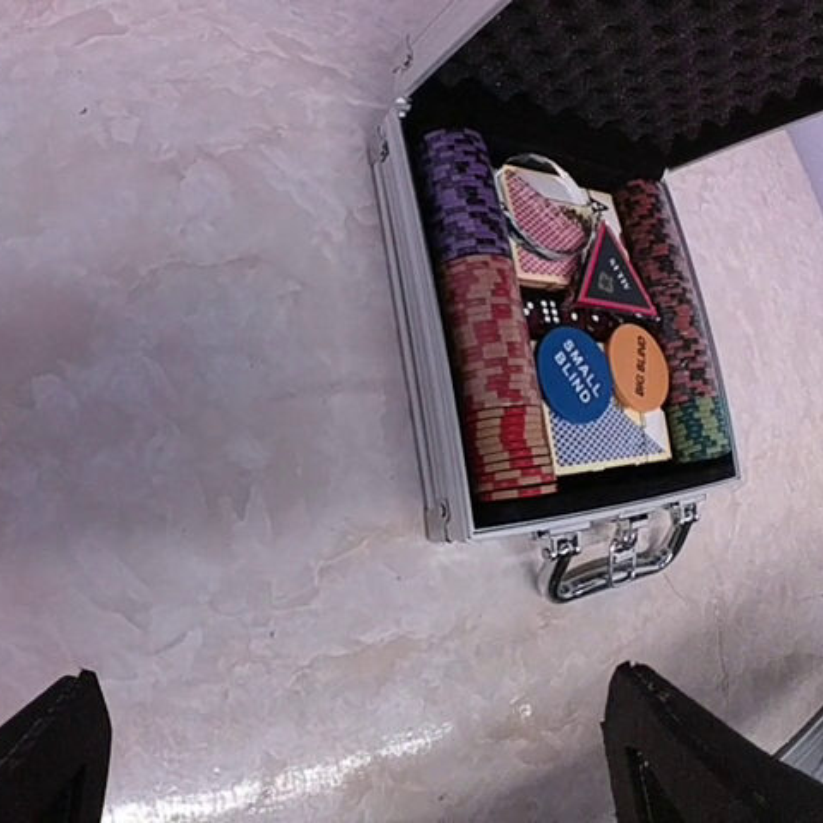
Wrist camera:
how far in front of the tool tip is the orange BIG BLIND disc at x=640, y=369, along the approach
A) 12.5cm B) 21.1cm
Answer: B
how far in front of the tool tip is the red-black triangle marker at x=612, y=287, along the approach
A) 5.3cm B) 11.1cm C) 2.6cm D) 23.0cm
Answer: D
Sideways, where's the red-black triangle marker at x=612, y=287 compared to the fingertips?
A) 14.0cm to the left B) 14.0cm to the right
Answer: B
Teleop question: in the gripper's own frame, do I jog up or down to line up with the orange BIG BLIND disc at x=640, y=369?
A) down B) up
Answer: A
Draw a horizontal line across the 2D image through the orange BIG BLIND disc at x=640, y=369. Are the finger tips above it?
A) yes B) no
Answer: B
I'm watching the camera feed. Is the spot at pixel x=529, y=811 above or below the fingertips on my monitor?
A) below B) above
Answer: A
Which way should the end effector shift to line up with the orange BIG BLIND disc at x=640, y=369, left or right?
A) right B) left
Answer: A
